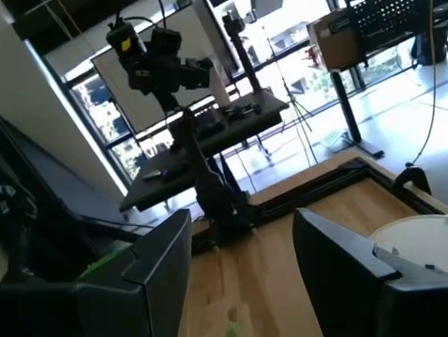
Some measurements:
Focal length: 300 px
The TCP must translate sideways to align with the white bucket at pixel (x=441, y=240), by 29 cm to the right.
The along-axis distance from the fingertips to the white bucket at pixel (x=441, y=240) works out to 25 cm.
